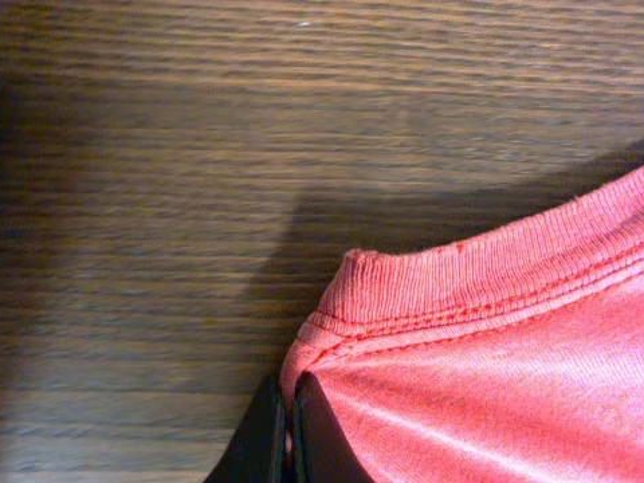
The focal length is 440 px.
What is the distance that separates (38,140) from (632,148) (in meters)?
0.140

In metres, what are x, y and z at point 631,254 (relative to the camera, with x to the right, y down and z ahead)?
(0.073, 0.003, 0.107)

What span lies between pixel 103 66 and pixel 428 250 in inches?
3.34

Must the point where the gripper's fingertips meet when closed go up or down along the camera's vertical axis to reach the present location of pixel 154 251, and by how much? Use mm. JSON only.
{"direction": "up", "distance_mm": 32}

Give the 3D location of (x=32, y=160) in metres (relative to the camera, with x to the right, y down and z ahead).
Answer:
(-0.064, -0.018, 0.092)

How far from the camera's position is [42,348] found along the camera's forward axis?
3.64 inches

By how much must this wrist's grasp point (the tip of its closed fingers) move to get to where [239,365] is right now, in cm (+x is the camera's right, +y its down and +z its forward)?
(-1.2, -0.6, 0.4)

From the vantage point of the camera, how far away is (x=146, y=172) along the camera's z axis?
3.76 inches

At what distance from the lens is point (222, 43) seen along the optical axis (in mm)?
97

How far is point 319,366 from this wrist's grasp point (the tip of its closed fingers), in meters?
0.009

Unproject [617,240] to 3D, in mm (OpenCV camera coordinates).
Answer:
(70, 0, 107)

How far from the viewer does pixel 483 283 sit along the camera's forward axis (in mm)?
103

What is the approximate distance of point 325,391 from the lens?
9.8 cm

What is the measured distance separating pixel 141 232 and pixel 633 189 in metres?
0.116

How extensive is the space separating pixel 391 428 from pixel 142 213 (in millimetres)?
75

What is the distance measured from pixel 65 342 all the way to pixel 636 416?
137mm

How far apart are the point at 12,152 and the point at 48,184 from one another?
11 mm

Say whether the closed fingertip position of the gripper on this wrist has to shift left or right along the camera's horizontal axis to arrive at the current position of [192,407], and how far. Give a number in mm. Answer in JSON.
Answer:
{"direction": "left", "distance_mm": 22}

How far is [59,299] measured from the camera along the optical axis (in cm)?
9.3

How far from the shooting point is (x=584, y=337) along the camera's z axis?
4.22 inches

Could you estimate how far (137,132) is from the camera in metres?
0.095

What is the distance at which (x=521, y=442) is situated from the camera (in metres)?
0.107
